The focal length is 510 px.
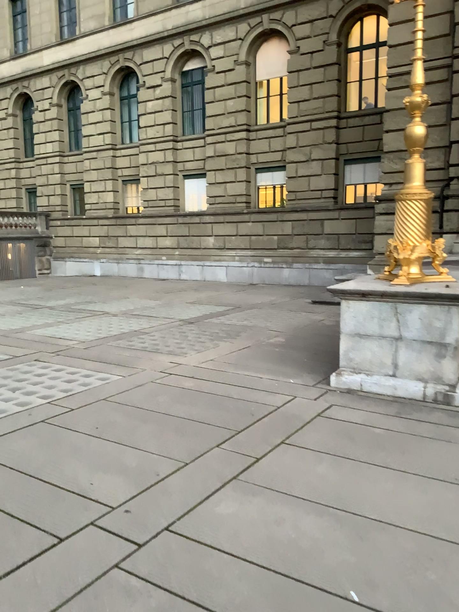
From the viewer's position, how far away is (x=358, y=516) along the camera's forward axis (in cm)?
304

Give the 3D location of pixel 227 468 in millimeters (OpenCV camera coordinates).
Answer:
(-10, 1229, 3684)

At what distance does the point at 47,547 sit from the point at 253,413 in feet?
7.86

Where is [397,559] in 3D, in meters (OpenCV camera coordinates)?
(0.87, 1.35, 2.63)

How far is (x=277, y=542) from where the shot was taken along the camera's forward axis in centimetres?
278

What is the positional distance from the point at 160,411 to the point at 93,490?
152cm

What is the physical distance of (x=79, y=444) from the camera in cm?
409

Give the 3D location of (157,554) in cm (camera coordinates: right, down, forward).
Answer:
(-37, 135, 268)

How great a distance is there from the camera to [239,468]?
368 cm

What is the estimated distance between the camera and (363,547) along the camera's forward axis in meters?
2.74

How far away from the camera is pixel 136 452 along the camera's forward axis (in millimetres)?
3963

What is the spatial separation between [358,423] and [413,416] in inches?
22.5

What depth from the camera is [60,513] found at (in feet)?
10.1

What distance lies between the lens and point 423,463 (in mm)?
3721

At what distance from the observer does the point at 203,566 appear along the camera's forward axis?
102 inches
